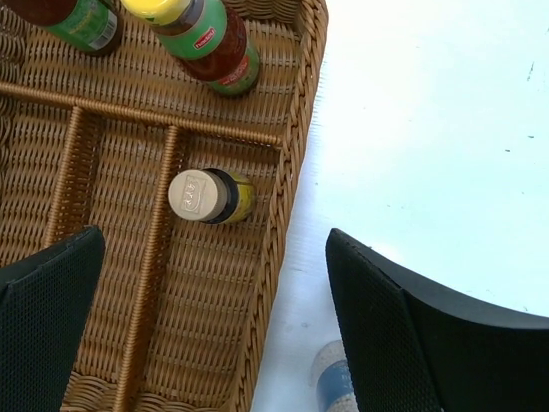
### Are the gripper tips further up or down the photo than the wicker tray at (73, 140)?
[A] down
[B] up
A

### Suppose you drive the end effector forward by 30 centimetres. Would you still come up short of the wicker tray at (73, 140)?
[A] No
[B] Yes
A

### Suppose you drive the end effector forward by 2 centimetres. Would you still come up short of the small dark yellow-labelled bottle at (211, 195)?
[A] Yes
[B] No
A

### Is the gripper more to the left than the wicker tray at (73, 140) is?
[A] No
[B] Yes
A

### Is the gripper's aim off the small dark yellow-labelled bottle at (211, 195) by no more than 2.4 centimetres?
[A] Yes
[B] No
B

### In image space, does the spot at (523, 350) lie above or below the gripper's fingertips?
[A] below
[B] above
A

